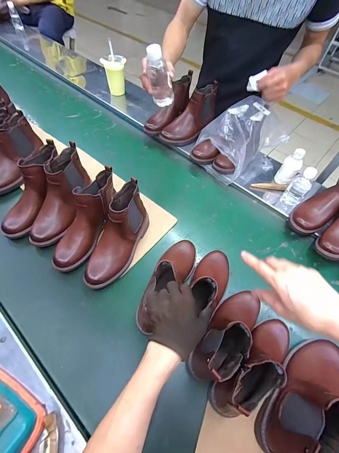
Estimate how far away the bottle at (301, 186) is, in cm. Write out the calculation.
Edges: (314, 167), (285, 204)
Actual size ≈ 15.1 cm
Apparent size = √((314 - 285)² + (204 - 167)²) = 47 px
Focal length ≈ 220 px
Distance = focal length · actual size / apparent size = 220 · 15.1 / 47 = 70.7 cm
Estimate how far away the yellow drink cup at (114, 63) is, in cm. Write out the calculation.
Edges: (107, 40), (125, 92)
Actual size ≈ 26.3 cm
Apparent size = √((125 - 107)² + (92 - 40)²) = 55 px
Distance = focal length · actual size / apparent size = 220 · 26.3 / 55 = 105.2 cm
